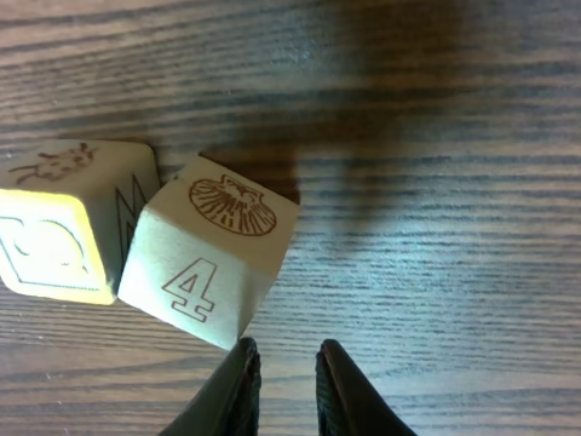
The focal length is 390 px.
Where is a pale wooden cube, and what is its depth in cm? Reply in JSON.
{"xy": [214, 230], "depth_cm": 8.2}
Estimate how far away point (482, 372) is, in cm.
12.1
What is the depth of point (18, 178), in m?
0.082
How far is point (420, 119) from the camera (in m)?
0.087
